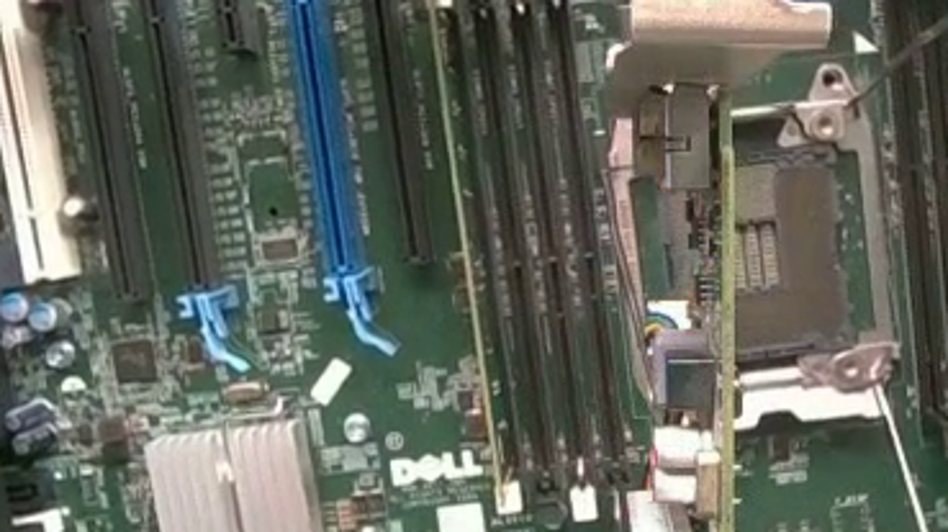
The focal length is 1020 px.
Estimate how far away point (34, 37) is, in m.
0.28
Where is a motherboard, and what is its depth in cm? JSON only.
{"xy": [299, 204], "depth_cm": 29.1}
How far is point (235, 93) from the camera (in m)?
0.29
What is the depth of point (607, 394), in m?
0.29
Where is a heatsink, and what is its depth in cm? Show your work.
Position in the image: (237, 505)
Edges: (158, 511), (315, 487)
Size in pixels = √((315 − 158)² + (511 − 487)²) = 159 px
Physical size ≈ 4.5 cm
Distance = focal length × physical size ÷ size in pixels = 1020 × 4.5 ÷ 159 = 28.9 cm
